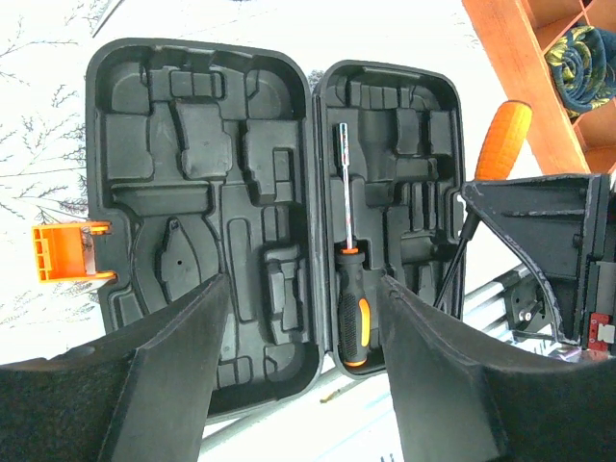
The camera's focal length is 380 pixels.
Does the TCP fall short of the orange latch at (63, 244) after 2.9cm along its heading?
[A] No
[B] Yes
[B] Yes
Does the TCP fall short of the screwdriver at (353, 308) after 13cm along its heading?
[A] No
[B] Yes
[A] No
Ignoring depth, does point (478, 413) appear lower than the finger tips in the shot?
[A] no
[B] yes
[B] yes
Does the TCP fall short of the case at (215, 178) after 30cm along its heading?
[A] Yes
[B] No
[B] No
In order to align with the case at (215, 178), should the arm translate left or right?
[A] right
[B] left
[B] left
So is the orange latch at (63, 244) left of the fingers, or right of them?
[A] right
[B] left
[B] left
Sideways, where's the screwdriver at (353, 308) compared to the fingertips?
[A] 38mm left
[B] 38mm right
[B] 38mm right
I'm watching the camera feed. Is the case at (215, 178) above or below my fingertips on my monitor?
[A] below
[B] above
[B] above
